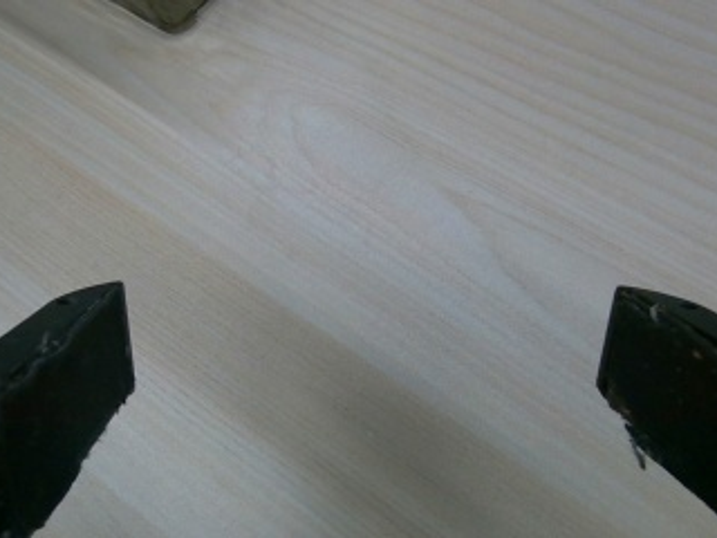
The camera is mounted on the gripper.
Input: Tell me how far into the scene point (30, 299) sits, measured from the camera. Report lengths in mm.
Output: 170mm.
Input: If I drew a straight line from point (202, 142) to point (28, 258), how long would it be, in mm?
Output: 80mm.
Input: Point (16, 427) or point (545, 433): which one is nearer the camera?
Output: Point (16, 427).
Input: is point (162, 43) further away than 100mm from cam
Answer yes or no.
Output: Yes.
